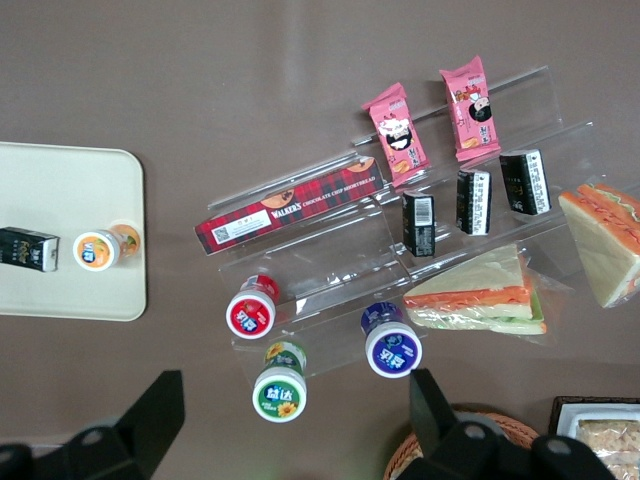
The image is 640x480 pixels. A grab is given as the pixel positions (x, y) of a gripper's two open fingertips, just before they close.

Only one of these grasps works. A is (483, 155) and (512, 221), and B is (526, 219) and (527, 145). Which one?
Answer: B

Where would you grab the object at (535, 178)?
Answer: [[494, 173], [550, 188]]

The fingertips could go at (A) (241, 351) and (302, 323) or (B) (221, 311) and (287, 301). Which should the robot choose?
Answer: B

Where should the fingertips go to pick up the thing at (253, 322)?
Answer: [[225, 294], [282, 318]]

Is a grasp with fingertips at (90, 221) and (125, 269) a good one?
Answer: Yes

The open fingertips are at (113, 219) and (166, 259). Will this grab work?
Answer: No

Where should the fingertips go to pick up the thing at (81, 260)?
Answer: [[95, 222], [118, 270]]

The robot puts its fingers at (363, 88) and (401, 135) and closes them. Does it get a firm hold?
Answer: No

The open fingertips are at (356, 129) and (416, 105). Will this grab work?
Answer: Yes

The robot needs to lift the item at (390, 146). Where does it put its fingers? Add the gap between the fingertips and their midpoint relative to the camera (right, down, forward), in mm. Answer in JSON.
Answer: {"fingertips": [[365, 132], [410, 110]], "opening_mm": 68, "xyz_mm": [87, -162, 524]}

